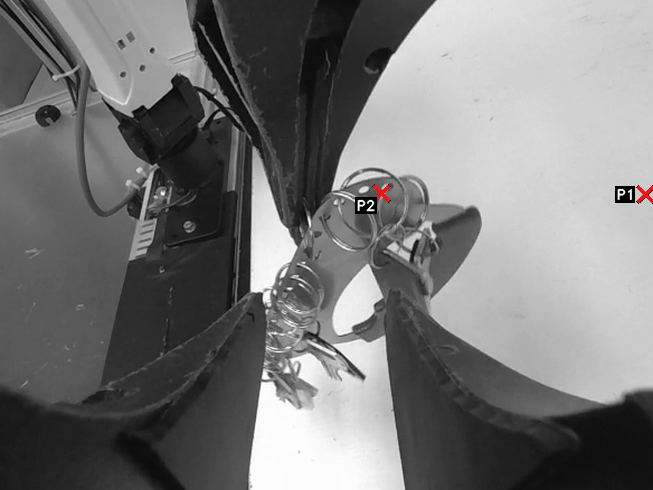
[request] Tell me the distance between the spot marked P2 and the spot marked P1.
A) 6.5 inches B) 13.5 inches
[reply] B) 13.5 inches
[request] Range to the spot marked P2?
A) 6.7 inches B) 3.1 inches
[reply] A) 6.7 inches
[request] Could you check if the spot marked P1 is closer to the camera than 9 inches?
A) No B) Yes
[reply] A) No
